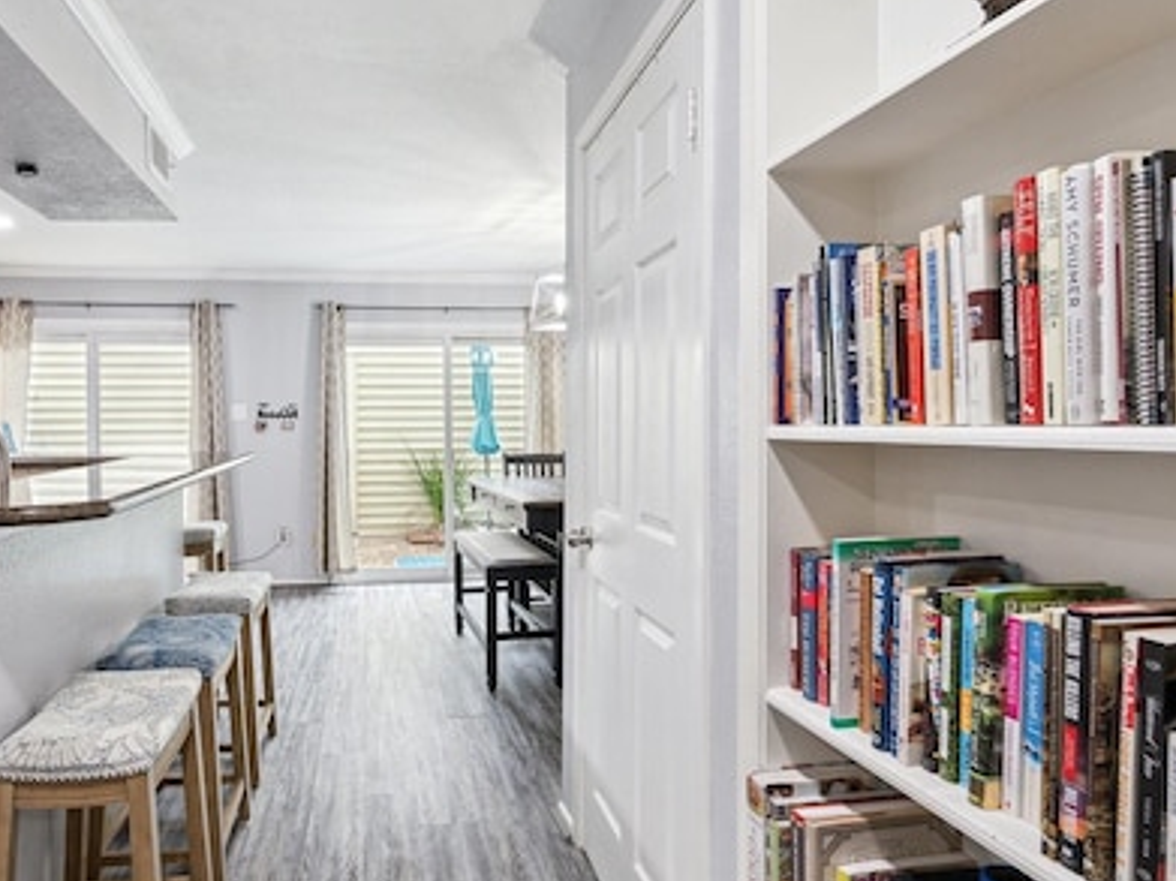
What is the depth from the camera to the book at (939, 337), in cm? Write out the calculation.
Edge pixels: (935, 226), (939, 425)
Real size across the view: about 23.7 cm
Apparent size = sqrt((939 - 935)^2 + (425 - 226)^2) = 199 px
Focal length: about 840 px
Distance from the camera = focal length * real size / apparent size = 840 * 23.7 / 199 = 100.0 cm
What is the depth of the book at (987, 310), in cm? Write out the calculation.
Edge pixels: (985, 193), (985, 425)
Real size across the view: about 25.5 cm
Apparent size = 425 - 193 = 232 px
Distance from the camera = focal length * real size / apparent size = 840 * 25.5 / 232 = 92.3 cm
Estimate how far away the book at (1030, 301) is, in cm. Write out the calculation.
Edge pixels: (1023, 177), (1031, 425)
Real size across the view: about 25.6 cm
Apparent size = sqrt((1031 - 1023)^2 + (425 - 177)^2) = 248 px
Distance from the camera = focal length * real size / apparent size = 840 * 25.6 / 248 = 86.7 cm
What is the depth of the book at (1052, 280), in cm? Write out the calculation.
Edge pixels: (1048, 168), (1054, 424)
Real size across the view: about 25.4 cm
Apparent size = sqrt((1054 - 1048)^2 + (424 - 168)^2) = 256 px
Distance from the camera = focal length * real size / apparent size = 840 * 25.4 / 256 = 83.3 cm
